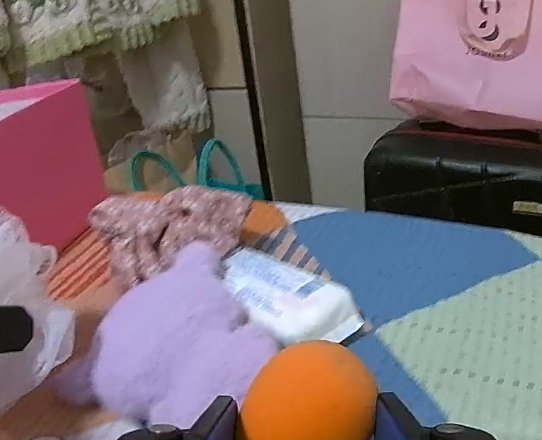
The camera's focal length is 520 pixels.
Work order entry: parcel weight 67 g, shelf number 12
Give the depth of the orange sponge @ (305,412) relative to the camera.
126 millimetres.

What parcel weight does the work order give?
67 g

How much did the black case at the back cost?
Can't tell from the photo.

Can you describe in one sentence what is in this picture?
A gripper is at an orange, rounded object on a patterned surface, with a soft purple item, a pink scrunched cloth and a white packet nearby, and a black case and pink bag behind.

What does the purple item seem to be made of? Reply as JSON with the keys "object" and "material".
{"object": "purple item", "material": "soft plush fabric"}

